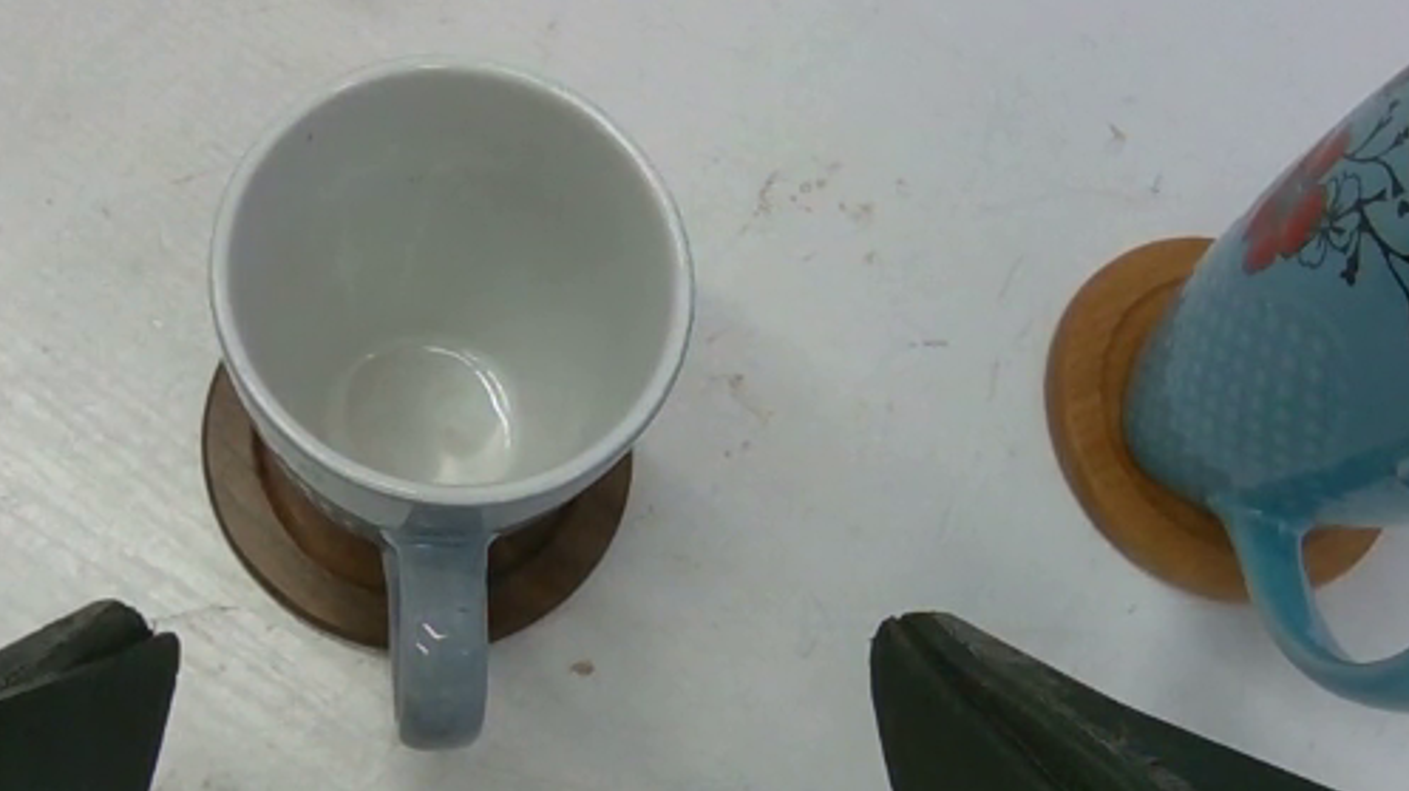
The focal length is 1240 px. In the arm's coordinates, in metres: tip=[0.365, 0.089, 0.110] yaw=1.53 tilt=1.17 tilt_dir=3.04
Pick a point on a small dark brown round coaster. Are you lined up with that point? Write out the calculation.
Small dark brown round coaster: pixel (313, 559)
Going straight down, the gripper lands at: (483, 680)
Error right in the image ~ -0.028 m
Error up in the image ~ 0.032 m
Image right, in the arm's axes = (cos(yaw), sin(yaw)) = (cos(1.53), sin(1.53)) = (0.041, 0.999)
Image up, in the arm's axes = (-sin(yaw), cos(yaw)) = (-0.999, 0.041)
Move = error right * image right + error up * image up = -0.028 * (0.041, 0.999) + 0.032 * (-0.999, 0.041) = (-0.033, -0.027) m
Target = tip + move = (0.365, 0.089) + (-0.033, -0.027) = (0.332, 0.062) m
Length of the move = sqrt((-0.033)**2 + (-0.027)**2) = 0.043 m
Lined up (within 0.02 m)? 0.043 >= 0.02, so no
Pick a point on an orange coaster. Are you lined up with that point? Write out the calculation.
Orange coaster: pixel (1155, 525)
Going straight down, the gripper lands at: (483, 680)
Error right in the image ~ 0.160 m
Error up in the image ~ 0.047 m
Image right, in the arm's axes = (cos(yaw), sin(yaw)) = (cos(1.53), sin(1.53)) = (0.041, 0.999)
Image up, in the arm's axes = (-sin(yaw), cos(yaw)) = (-0.999, 0.041)
Move = error right * image right + error up * image up = 0.160 * (0.041, 0.999) + 0.047 * (-0.999, 0.041) = (-0.040, 0.162) m
Target = tip + move = (0.365, 0.089) + (-0.040, 0.162) = (0.325, 0.251) m
Length of the move = sqrt((-0.040)**2 + 0.162**2) = 0.167 m
Lined up (within 0.02 m)? 0.167 >= 0.02, so no
